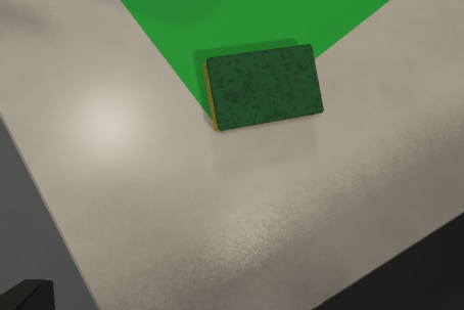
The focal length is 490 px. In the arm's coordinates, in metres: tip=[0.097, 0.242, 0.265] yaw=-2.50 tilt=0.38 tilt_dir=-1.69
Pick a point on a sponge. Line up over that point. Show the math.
Sponge: at (262, 87)
Where the gripper would land: (164, 194)
Offset right in the image ≈ 0.074 m
Offset up in the image ≈ 0.089 m
Image right, in the arm's axes = (cos(yaw), sin(yaw)) = (cos(-2.50), sin(-2.50)) = (-0.801, -0.598)
Image up, in the arm's axes = (-sin(yaw), cos(yaw)) = (0.598, -0.801)
Move = offset right · image right + offset up · image up = 0.074 · (-0.801, -0.598) + 0.089 · (0.598, -0.801) = (-0.006, -0.116) m
Goal = tip + move = (0.097, 0.242) + (-0.006, -0.116) = (0.091, 0.126) m
Length of the move = √((-0.006)² + (-0.116)²) = 0.116 m
Lined up to begin with (within 0.02 m)? 0.116 ≥ 0.02, so no
